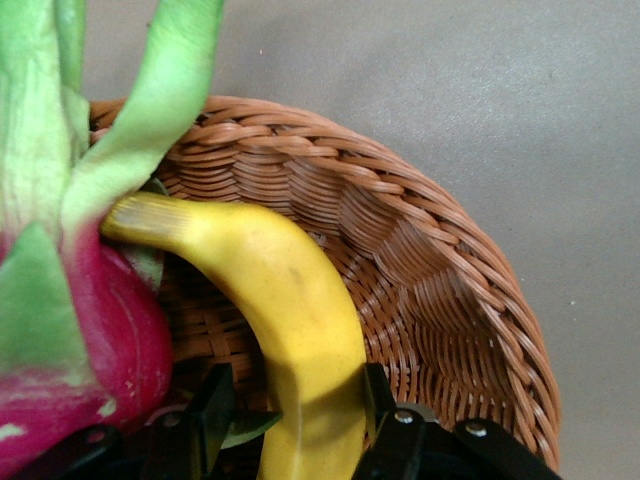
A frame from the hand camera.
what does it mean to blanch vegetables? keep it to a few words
boil briefly, then chill in ice water
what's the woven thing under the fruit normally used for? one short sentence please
it's normally used for holding or carrying things like fruit.
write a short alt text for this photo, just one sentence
a robot gripper reaches around a yellow banana beside a pink and green dragon fruit in a wicker basket.
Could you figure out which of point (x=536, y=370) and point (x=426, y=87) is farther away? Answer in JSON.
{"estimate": "point (x=426, y=87)"}
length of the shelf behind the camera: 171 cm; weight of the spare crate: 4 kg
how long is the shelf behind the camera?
171 cm
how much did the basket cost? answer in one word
unknown
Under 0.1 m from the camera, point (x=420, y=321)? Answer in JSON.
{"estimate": false}
